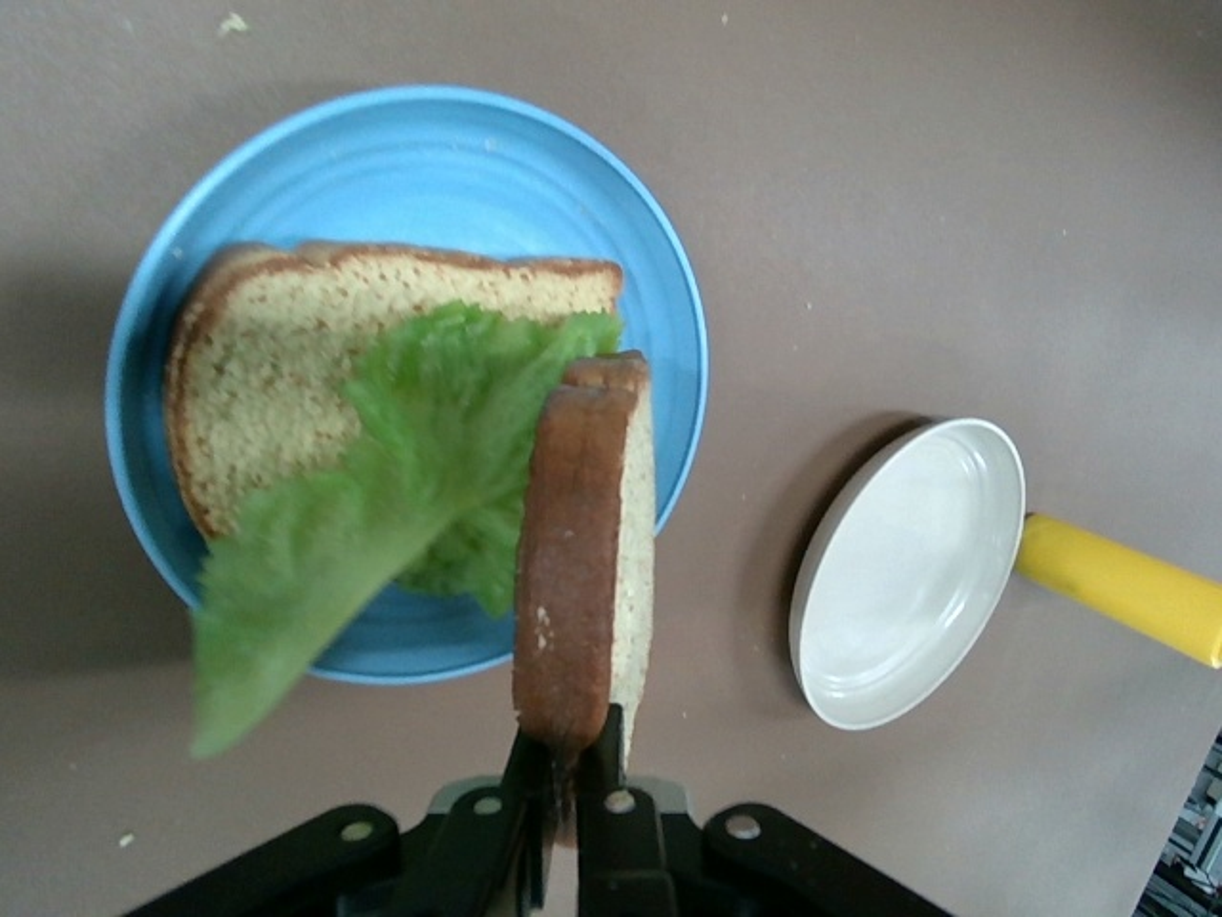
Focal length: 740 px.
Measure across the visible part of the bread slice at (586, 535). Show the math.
Physical size ≈ 7.0 cm
Edges: (580, 750), (591, 358)
Size in pixels = √((591 - 580)² + (750 - 358)²) = 392 px
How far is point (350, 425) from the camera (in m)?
0.234
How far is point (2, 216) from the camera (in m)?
0.191
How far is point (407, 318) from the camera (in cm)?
23.2
